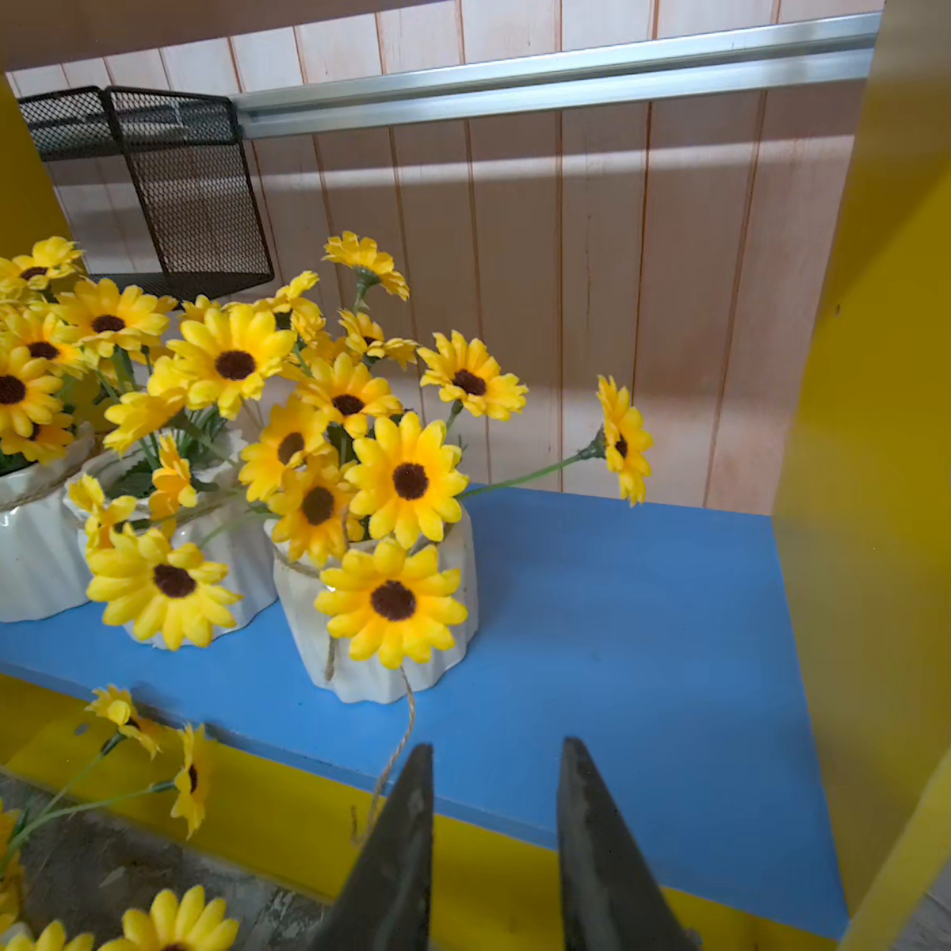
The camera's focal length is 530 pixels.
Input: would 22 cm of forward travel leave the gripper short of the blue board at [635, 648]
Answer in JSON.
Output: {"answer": false}
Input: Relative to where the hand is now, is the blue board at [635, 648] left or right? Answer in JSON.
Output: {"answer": "right"}
